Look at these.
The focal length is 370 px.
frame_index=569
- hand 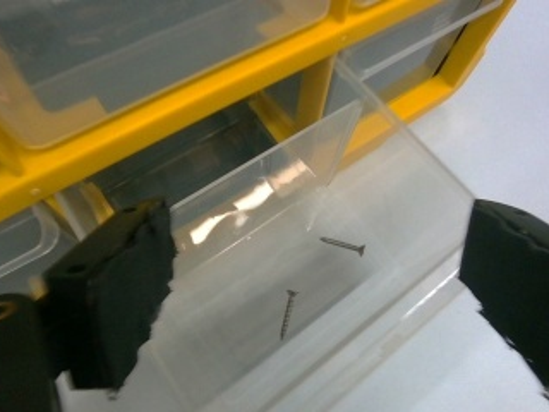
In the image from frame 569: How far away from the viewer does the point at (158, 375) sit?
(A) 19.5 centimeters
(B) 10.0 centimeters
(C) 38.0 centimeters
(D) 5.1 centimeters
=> A
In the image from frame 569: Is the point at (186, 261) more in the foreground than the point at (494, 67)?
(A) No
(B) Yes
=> B
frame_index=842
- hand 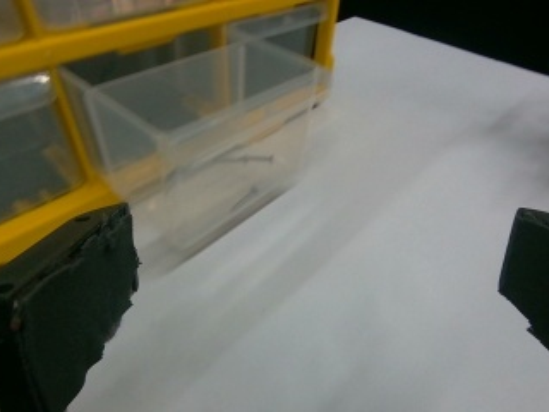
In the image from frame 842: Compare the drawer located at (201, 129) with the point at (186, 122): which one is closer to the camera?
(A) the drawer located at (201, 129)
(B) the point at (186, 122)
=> A
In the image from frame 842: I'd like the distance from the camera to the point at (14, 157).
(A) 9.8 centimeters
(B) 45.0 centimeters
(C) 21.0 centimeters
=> C
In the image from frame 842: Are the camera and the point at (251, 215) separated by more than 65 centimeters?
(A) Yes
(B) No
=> B
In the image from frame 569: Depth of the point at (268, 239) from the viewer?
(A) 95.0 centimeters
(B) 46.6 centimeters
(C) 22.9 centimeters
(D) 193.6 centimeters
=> C
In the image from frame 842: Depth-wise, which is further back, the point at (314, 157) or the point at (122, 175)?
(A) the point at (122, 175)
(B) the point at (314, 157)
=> B
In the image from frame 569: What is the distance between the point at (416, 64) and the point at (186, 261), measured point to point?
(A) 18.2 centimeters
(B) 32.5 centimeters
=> A
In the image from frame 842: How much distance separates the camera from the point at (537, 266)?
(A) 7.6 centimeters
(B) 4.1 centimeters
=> A
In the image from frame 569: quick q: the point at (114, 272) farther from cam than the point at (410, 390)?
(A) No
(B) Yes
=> A
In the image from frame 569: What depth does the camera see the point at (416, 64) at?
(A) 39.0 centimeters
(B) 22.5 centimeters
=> B
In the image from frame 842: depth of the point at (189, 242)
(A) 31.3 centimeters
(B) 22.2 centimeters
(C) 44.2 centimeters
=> B
